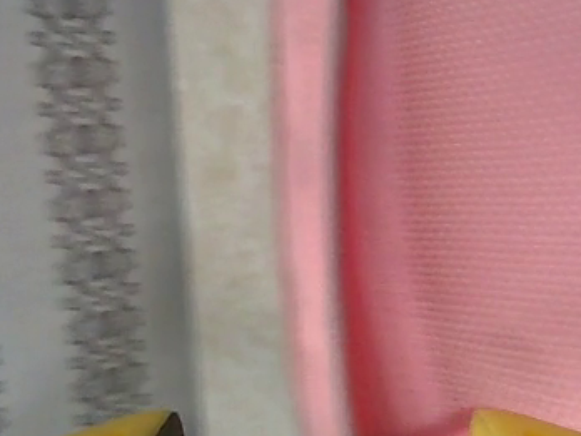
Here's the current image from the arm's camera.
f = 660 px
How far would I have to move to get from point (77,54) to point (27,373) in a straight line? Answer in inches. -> 11.5 inches
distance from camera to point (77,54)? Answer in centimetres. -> 58.3 centimetres
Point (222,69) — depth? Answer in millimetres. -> 508 millimetres
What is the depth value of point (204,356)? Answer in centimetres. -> 63.9 centimetres
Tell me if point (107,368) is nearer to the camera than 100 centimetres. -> yes
